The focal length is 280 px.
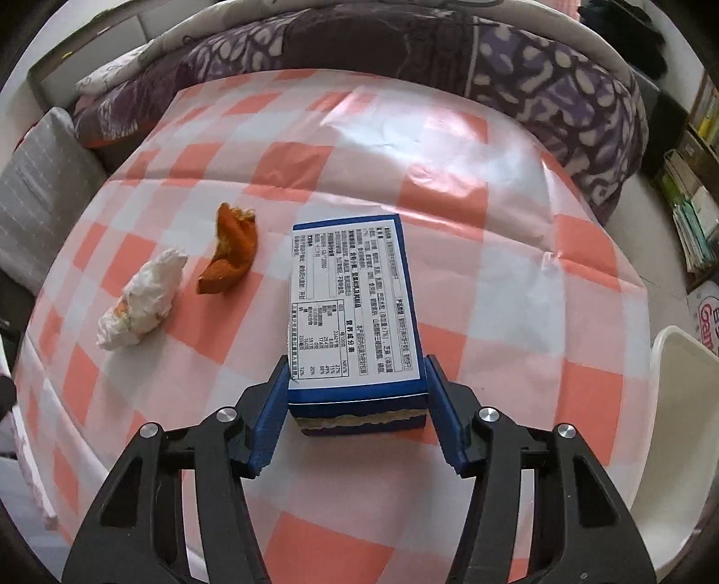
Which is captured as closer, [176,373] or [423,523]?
[423,523]

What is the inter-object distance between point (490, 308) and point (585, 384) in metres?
0.074

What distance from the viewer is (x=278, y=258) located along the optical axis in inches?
6.13

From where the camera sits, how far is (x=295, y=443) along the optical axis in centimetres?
11.3

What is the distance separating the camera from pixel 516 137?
203 millimetres

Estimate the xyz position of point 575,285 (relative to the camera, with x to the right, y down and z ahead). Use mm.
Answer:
(132, -5, 132)

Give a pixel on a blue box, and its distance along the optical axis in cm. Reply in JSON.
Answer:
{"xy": [353, 309], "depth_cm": 11.8}

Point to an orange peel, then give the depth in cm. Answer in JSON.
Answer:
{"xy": [231, 249], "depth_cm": 14.2}

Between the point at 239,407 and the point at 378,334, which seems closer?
the point at 239,407

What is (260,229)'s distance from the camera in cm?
16.6

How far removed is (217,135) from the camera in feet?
0.718

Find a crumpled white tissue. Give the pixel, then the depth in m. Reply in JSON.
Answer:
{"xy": [144, 301], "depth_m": 0.127}

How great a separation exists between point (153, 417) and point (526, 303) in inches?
8.87

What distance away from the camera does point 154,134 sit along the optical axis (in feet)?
0.931

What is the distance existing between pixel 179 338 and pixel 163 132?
0.322m

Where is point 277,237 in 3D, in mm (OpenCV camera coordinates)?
(-51, -35, 162)

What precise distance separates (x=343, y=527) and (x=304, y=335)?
93 millimetres

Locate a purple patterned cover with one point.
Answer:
[561,90]

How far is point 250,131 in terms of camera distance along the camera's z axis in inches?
8.36

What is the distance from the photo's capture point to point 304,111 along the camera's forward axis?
0.221 m
